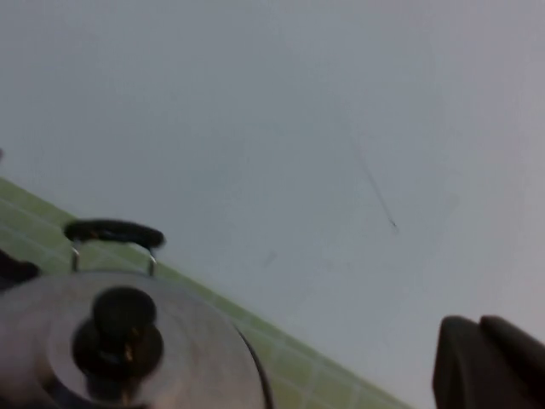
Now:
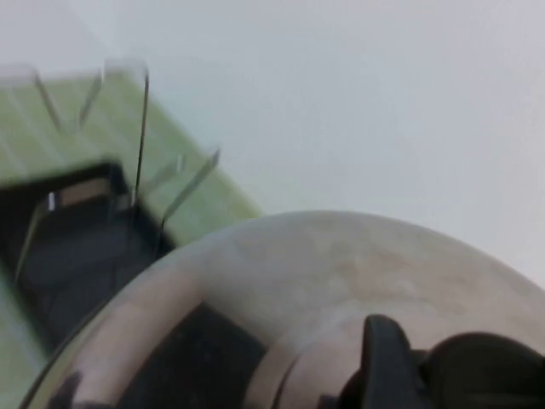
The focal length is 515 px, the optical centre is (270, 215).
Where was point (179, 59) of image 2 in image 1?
out of view
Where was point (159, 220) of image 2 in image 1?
out of view
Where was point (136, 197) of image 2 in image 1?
out of view
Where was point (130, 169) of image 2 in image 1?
out of view
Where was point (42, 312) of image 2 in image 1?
out of view
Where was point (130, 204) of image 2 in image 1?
out of view
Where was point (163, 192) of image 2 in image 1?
out of view
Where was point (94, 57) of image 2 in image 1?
out of view
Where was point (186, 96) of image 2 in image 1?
out of view
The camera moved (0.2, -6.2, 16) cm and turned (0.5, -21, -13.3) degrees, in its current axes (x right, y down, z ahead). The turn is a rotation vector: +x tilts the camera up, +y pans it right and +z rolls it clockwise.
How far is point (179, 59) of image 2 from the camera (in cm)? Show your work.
In image 1: out of view, so can't triangulate
Depth by eye ≈ 66.0 cm
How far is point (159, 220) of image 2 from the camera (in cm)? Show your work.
In image 1: out of view, so can't triangulate
Depth by eye ≈ 56.0 cm
